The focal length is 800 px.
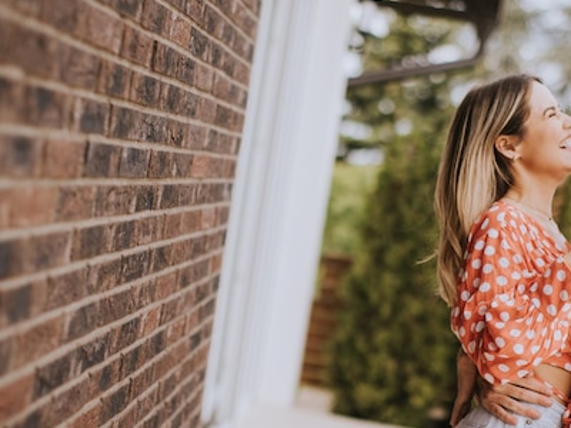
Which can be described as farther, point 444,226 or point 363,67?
point 363,67

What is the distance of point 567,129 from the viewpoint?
79.4 inches

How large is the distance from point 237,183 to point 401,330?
2.53 meters

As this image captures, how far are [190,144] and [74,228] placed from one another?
67cm

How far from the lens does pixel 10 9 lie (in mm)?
1075

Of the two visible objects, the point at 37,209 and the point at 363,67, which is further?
the point at 363,67

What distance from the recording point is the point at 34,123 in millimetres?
1189

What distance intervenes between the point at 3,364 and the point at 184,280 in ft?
3.29

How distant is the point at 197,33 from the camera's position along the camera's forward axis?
1.94 m

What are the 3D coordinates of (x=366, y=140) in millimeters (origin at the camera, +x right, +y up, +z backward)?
(1520, 1384, -15044)

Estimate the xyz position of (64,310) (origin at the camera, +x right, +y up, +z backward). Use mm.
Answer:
(-382, -167, -1405)

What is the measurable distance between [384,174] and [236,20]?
397cm

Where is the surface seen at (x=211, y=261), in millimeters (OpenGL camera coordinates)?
(-231, -150, -2531)

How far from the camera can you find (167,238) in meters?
1.97

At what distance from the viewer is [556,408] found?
1.84 meters

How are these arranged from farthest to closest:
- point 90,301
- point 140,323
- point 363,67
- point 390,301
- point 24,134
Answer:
point 363,67
point 390,301
point 140,323
point 90,301
point 24,134

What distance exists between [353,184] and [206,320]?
9470mm

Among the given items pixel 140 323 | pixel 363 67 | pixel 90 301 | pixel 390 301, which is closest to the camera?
pixel 90 301

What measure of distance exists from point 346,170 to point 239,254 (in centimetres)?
824

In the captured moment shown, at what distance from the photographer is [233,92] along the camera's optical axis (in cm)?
240

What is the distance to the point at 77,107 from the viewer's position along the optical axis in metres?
1.33

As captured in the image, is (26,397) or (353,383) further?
(353,383)

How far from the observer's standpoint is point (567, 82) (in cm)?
2060
